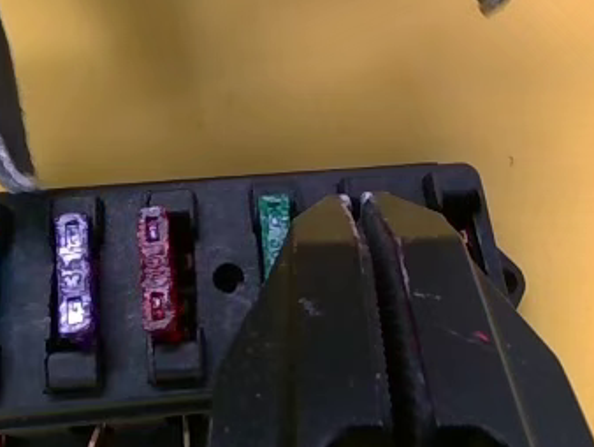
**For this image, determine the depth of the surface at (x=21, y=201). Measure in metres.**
~0.119m

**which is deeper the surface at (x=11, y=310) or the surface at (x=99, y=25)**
the surface at (x=99, y=25)

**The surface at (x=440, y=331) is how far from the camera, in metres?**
~0.068m

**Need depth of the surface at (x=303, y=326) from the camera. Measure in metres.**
~0.066m

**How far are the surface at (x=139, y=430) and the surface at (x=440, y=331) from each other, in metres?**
~0.073m

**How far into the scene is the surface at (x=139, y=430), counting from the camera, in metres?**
~0.123m

